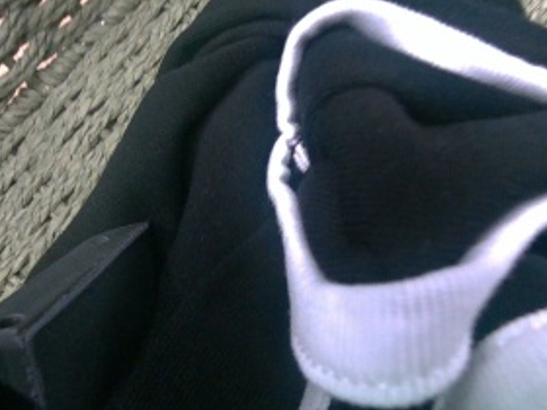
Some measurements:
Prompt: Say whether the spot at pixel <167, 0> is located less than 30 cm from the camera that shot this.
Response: Yep.

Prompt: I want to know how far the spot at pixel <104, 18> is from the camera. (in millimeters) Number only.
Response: 149

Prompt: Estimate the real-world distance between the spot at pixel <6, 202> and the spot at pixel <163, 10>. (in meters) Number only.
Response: 0.08

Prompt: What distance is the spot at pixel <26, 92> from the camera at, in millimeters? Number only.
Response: 146

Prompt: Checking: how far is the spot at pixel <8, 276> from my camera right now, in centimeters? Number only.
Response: 13

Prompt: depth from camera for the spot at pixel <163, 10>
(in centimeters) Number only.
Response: 15

